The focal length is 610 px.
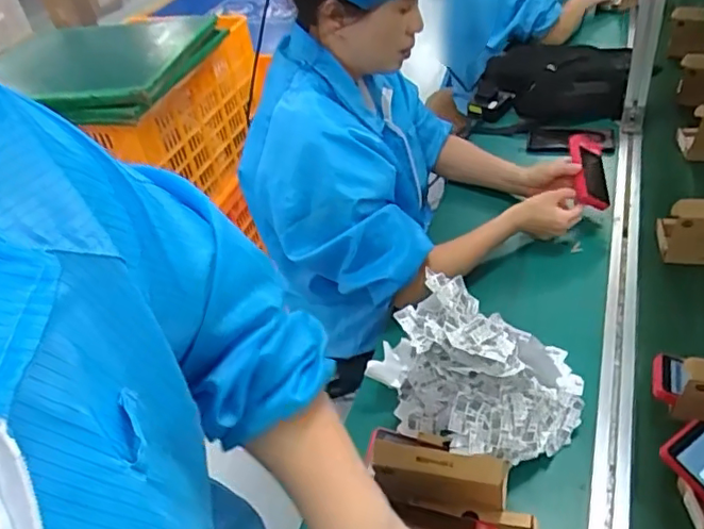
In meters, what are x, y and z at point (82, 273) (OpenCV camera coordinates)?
(-0.127, 0.004, 0.287)

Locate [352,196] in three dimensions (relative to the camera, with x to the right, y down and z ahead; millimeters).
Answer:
(1, -101, 906)

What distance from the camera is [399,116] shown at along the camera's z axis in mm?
1251

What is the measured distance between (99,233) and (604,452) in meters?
0.641

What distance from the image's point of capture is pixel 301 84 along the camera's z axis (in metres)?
1.039

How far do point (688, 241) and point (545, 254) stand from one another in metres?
0.209

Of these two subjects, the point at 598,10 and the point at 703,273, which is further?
the point at 598,10

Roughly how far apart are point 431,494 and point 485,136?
36.37 inches

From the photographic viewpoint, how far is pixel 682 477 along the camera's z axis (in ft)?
2.130

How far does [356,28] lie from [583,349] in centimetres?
64.2

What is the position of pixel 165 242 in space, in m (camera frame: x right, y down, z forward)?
(-0.111, -0.013, 0.363)

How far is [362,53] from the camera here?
107.2cm

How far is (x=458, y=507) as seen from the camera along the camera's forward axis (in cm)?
65.6

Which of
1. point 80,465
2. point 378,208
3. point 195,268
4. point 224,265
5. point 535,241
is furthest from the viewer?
point 535,241

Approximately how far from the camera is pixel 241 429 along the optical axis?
0.441 metres

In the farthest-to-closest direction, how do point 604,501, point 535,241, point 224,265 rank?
1. point 535,241
2. point 604,501
3. point 224,265

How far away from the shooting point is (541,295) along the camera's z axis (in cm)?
92.2

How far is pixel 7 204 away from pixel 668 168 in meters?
1.238

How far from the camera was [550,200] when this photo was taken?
0.988m

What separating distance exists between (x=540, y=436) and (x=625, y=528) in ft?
0.422

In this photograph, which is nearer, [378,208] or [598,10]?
[378,208]

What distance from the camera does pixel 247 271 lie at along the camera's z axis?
45.1 centimetres

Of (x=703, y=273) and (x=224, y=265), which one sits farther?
(x=703, y=273)
